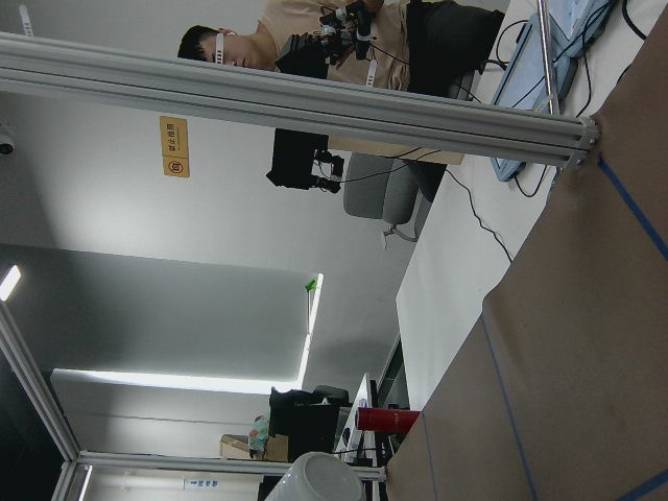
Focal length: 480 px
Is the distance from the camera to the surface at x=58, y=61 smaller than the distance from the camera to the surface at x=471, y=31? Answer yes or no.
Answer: yes
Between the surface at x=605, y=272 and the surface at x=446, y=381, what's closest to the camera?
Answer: surface at x=605, y=272
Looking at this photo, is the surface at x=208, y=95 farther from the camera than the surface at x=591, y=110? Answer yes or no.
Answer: no
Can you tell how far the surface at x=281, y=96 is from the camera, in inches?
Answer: 23.2
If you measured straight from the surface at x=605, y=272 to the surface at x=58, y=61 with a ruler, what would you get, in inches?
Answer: 27.5
